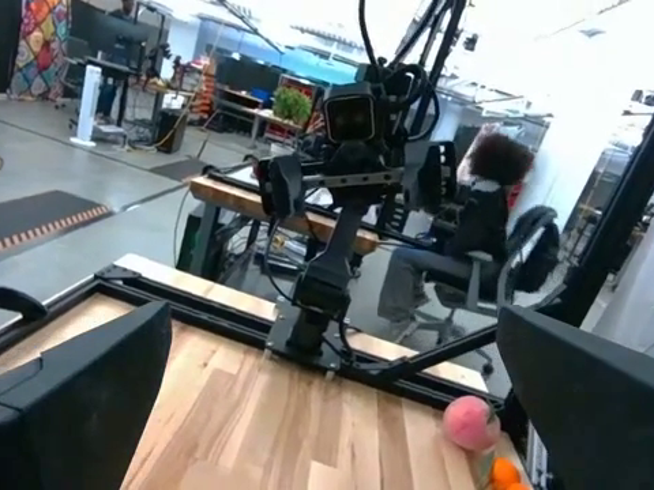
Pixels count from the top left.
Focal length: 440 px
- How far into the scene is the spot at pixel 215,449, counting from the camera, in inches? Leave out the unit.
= 19.7
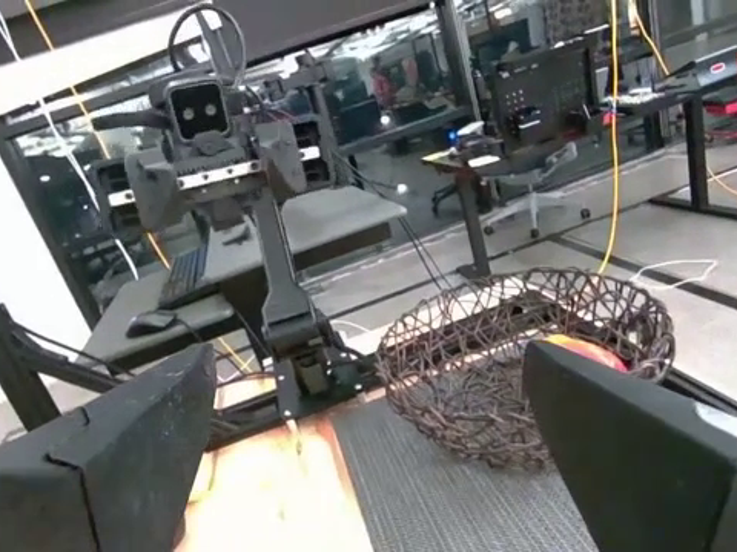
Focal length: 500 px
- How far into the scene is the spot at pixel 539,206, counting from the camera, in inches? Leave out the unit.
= 149.8
